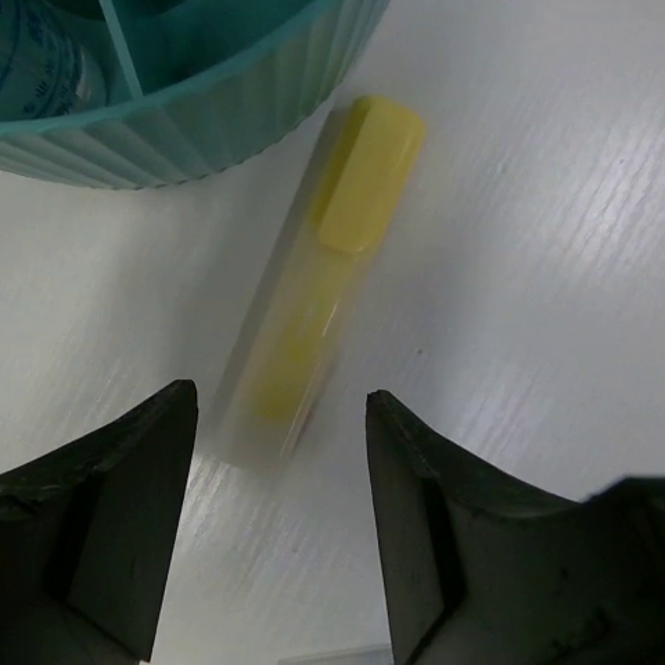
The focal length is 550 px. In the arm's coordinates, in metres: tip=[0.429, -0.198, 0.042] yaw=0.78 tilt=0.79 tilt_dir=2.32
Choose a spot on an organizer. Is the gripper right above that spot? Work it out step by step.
Organizer: pixel (212, 79)
Where the gripper would land: (279, 385)
Error right in the image ≈ -0.008 m
Error up in the image ≈ 0.060 m
Image right, in the arm's axes = (cos(yaw), sin(yaw)) = (cos(0.78), sin(0.78)) = (0.711, 0.703)
Image up, in the arm's axes = (-sin(yaw), cos(yaw)) = (-0.703, 0.711)
Move = error right * image right + error up * image up = -0.008 * (0.711, 0.703) + 0.060 * (-0.703, 0.711) = (-0.048, 0.037) m
New position = tip + move = (0.429, -0.198) + (-0.048, 0.037) = (0.381, -0.161) m
Length of the move = sqrt((-0.048)^2 + 0.037^2) = 0.061 m
Lined up (within 0.02 m)? 0.061 >= 0.02, so no
